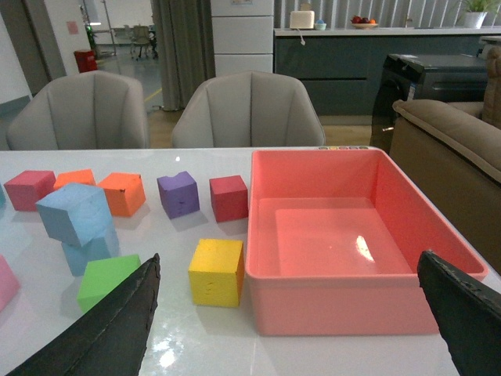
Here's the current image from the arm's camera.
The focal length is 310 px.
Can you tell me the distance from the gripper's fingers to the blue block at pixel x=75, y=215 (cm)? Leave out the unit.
38.6
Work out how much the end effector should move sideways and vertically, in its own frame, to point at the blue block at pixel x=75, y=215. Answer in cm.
left: 23.8 and down: 15.9
